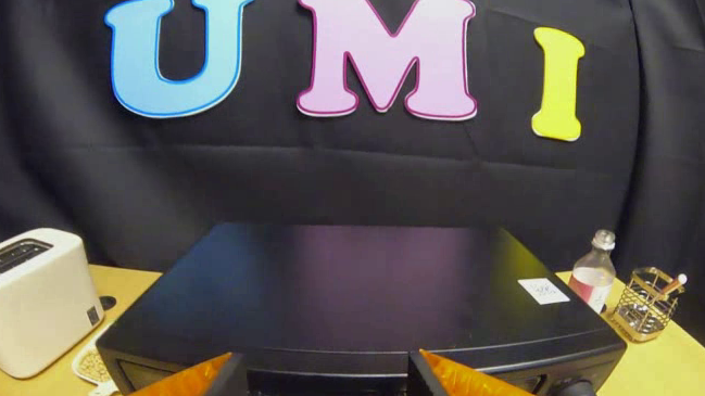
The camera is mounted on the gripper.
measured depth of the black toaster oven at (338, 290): 24 centimeters
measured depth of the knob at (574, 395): 16 centimeters
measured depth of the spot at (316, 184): 72 centimeters
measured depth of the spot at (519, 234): 80 centimeters
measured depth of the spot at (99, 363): 31 centimeters
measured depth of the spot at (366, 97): 68 centimeters
